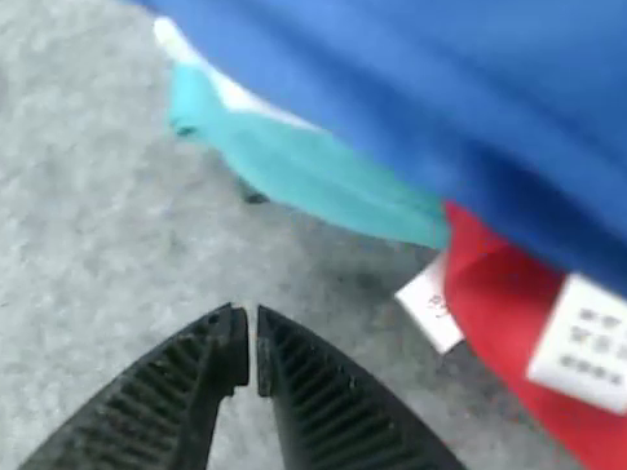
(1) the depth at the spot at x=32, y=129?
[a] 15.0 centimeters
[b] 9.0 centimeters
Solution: [a]
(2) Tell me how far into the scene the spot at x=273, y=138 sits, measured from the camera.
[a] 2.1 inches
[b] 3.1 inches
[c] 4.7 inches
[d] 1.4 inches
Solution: [c]
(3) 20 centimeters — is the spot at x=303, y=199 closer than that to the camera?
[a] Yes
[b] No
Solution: [a]
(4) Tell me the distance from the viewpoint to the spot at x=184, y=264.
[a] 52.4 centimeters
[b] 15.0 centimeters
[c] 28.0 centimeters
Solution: [b]
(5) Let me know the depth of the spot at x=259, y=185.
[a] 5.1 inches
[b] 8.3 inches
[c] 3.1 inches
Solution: [a]
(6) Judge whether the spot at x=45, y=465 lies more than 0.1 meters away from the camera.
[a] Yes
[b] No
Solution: [b]
